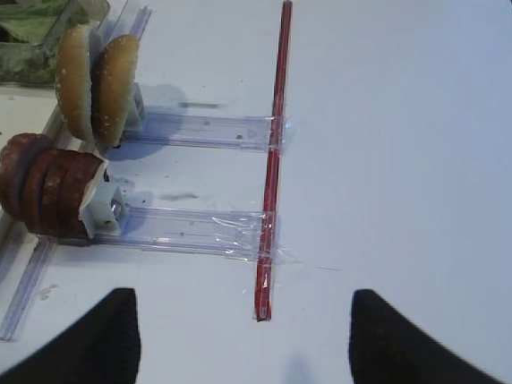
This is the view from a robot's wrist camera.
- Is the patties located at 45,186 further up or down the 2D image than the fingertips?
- Up.
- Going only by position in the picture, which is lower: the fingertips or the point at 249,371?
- The point at 249,371.
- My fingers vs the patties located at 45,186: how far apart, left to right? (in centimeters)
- 13.2 cm left.
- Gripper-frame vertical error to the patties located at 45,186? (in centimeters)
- 2.5 cm down.
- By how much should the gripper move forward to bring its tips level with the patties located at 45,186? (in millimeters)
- 179 mm.
